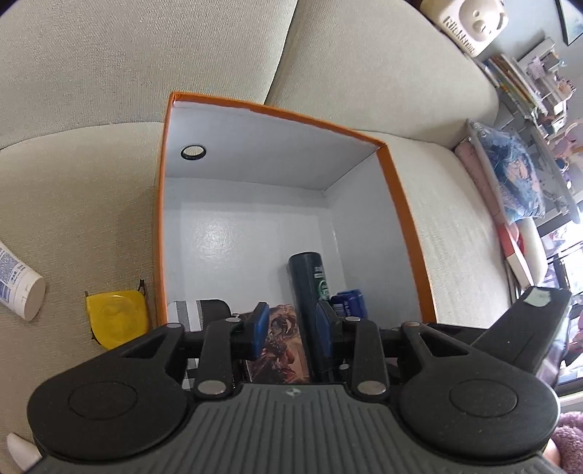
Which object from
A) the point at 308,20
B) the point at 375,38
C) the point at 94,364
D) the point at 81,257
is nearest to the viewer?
the point at 94,364

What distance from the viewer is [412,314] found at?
237 mm

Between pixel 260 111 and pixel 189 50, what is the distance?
189 mm

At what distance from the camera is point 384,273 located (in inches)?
10.52

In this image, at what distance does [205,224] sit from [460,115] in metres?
0.792

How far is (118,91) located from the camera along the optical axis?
242 mm

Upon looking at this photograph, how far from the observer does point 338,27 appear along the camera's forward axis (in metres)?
0.329

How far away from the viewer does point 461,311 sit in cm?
40.2

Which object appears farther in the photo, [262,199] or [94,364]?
[262,199]

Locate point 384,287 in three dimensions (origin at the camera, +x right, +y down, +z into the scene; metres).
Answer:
(0.087, 0.047, 0.266)

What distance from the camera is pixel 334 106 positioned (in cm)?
45.1

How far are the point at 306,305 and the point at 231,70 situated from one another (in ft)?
1.047

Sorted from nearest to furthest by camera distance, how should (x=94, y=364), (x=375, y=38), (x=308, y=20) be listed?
(x=94, y=364)
(x=308, y=20)
(x=375, y=38)

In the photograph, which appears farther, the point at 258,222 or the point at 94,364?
the point at 258,222

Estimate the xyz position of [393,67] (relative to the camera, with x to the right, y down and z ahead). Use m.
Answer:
(0.187, -0.348, 0.434)

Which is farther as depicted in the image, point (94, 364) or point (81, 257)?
point (81, 257)

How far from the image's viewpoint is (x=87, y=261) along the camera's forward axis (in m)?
0.189

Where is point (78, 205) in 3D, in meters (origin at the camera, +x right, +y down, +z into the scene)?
(-0.221, -0.036, 0.200)

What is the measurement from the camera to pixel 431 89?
522 millimetres

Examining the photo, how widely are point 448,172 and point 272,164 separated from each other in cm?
55.2

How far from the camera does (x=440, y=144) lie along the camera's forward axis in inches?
28.25

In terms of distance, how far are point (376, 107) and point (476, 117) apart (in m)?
0.508

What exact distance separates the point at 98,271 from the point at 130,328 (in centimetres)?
6.4
